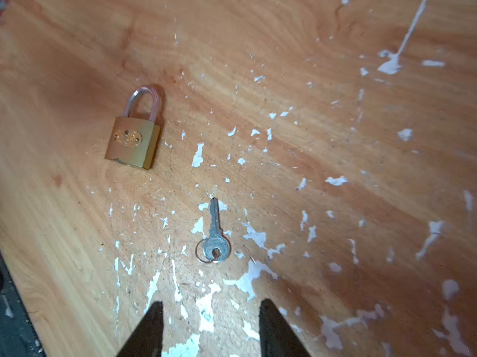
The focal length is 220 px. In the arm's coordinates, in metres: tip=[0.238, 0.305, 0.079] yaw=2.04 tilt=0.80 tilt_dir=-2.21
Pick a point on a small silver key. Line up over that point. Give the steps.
Small silver key: at (213, 239)
Where the gripper would land: (246, 285)
Error right in the image ≈ -0.022 m
Error up in the image ≈ 0.029 m
Image right, in the arm's axes = (cos(yaw), sin(yaw)) = (cos(2.04), sin(2.04)) = (-0.452, 0.892)
Image up, in the arm's axes = (-sin(yaw), cos(yaw)) = (-0.892, -0.452)
Move = error right * image right + error up * image up = -0.022 * (-0.452, 0.892) + 0.029 * (-0.892, -0.452) = (-0.016, -0.033) m
Target = tip + move = (0.238, 0.305) + (-0.016, -0.033) = (0.222, 0.272) m
Distance to move = sqrt((-0.016)^2 + (-0.033)^2) = 0.037 m
Already lined up (within 0.02 m)? 0.037 >= 0.02, so no
